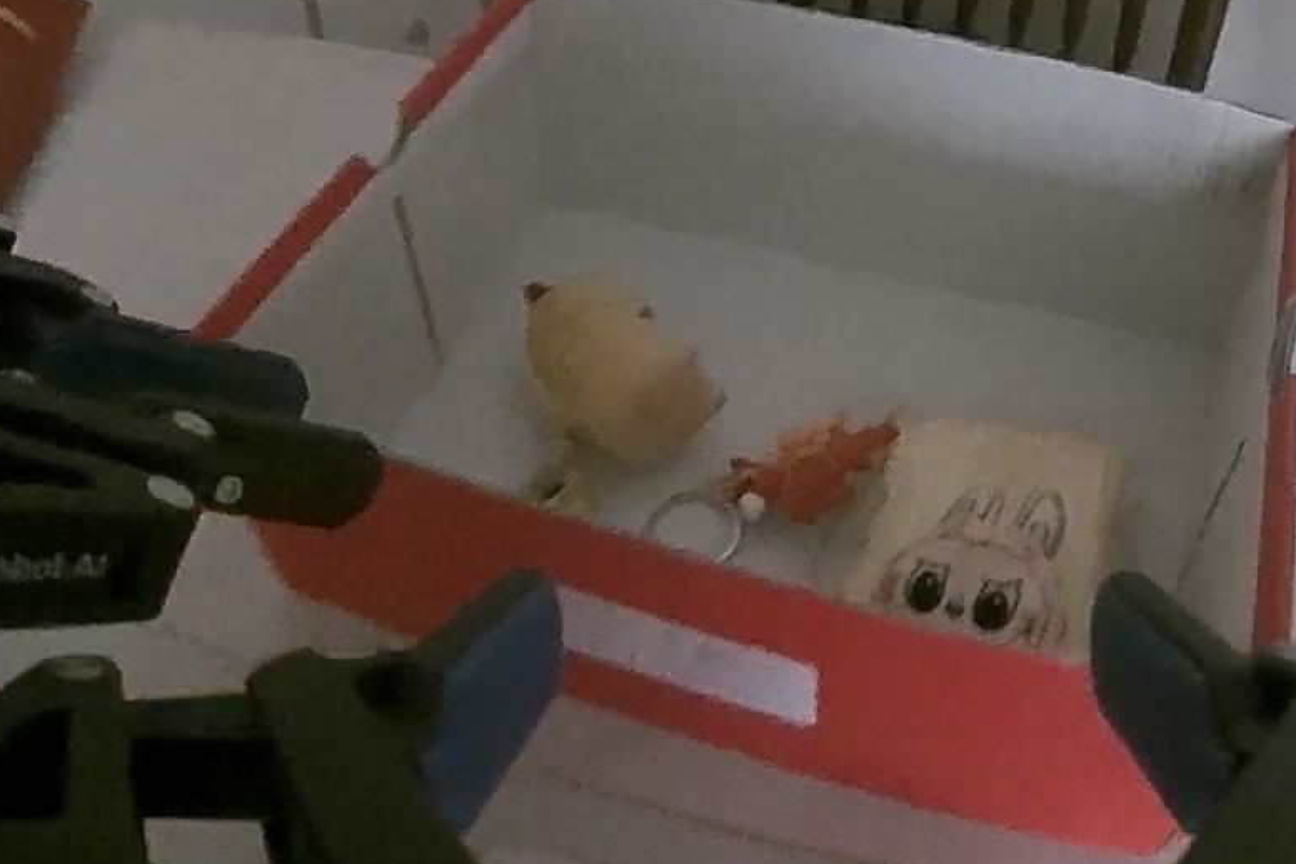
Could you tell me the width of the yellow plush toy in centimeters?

4.5 cm.

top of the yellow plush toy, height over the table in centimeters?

5.0 cm.

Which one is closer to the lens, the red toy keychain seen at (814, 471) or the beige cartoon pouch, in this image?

The beige cartoon pouch.

